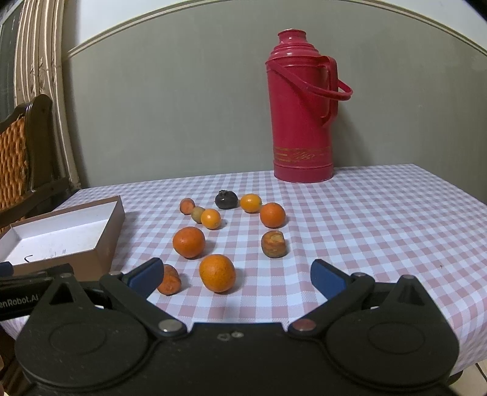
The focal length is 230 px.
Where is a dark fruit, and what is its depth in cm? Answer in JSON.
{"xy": [227, 199], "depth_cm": 40.6}
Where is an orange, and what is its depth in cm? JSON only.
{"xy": [273, 215], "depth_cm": 32.2}
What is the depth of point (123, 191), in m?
0.596
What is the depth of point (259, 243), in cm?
30.0
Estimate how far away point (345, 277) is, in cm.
9.3
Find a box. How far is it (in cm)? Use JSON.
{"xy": [80, 235], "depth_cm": 35.6}
